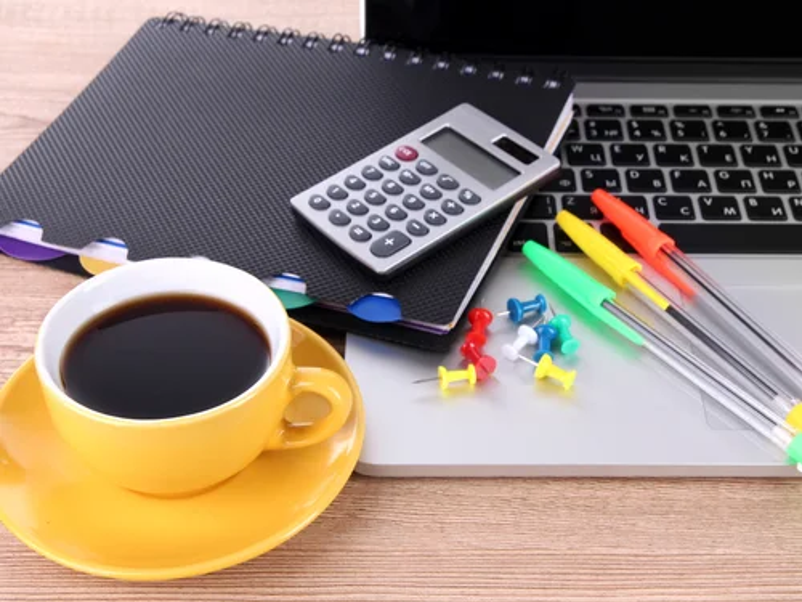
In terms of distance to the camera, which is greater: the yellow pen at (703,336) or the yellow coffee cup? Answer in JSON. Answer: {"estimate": "yellow pen"}
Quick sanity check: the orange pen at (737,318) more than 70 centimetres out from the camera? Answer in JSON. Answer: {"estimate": false}
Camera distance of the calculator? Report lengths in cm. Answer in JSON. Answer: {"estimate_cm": 54.5}
